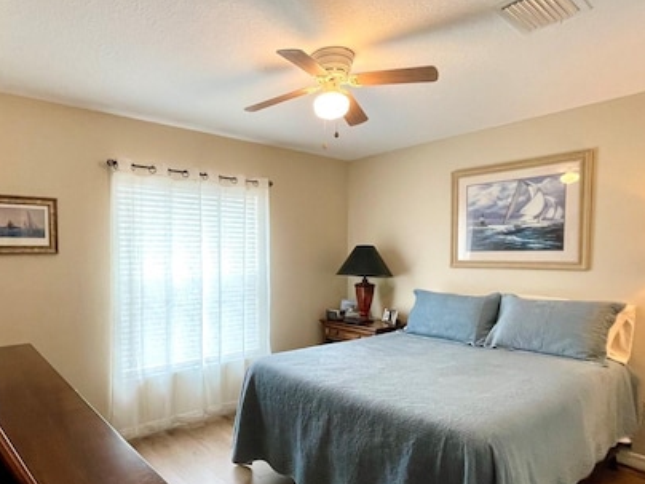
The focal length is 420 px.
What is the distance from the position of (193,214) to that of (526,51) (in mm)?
2294

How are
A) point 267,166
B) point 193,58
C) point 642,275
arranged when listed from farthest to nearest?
1. point 267,166
2. point 642,275
3. point 193,58

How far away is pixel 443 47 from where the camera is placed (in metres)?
2.25

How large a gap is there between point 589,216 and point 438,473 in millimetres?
2323

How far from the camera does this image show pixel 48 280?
252 cm

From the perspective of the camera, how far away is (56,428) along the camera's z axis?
3.15 feet

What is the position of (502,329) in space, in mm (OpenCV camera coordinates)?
(1194, 620, 3107)

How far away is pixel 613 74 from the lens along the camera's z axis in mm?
2759

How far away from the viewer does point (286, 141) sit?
3.83 metres

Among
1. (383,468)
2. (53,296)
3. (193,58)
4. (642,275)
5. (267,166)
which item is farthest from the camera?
(267,166)

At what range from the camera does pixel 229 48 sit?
6.81 ft

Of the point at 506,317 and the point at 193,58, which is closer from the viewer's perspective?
the point at 193,58

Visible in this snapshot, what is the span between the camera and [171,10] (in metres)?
1.73

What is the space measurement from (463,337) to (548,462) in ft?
4.48

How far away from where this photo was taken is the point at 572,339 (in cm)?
282

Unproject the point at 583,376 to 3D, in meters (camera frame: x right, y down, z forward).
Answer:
(1.34, 0.72, 2.43)

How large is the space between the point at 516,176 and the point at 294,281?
2001 millimetres

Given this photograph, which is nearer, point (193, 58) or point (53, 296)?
point (193, 58)

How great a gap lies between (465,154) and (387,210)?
86 cm

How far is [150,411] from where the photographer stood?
2964 millimetres

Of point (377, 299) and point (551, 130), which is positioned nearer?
point (551, 130)

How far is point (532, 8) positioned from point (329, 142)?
7.03 ft

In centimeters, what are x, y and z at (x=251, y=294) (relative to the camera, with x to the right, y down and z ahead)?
(-65, 47, 365)
